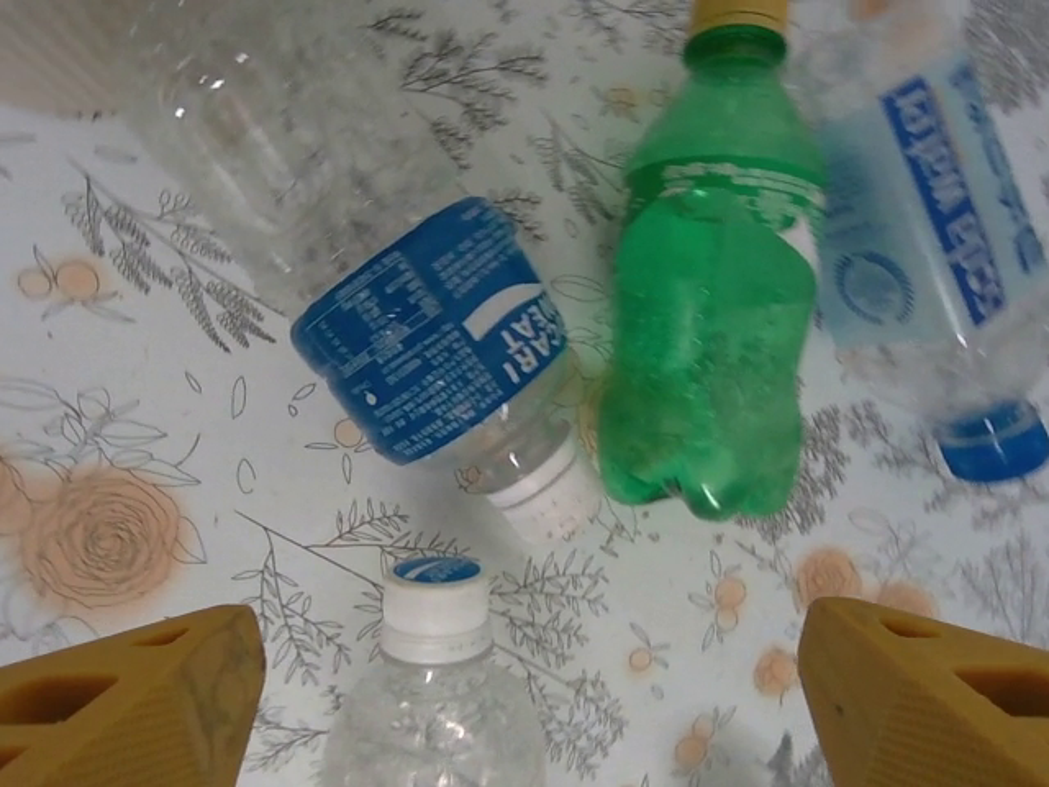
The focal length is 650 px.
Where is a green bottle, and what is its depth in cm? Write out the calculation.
Pixel: (713, 328)
Edge pixels: (616, 246), (810, 266)
Size in pixels = √((810 − 616)² + (266 − 246)²) = 195 px
Physical size ≈ 5.5 cm
Depth = focal length × physical size ÷ size in pixels = 650 × 5.5 ÷ 195 = 18.3 cm
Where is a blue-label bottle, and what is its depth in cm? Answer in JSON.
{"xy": [435, 345], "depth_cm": 15.0}
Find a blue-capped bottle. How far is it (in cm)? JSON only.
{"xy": [935, 215], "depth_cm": 18.8}
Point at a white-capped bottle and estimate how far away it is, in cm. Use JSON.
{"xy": [435, 691], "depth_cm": 17.1}
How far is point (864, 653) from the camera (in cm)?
7.7
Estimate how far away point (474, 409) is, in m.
0.15
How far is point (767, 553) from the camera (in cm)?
24.5
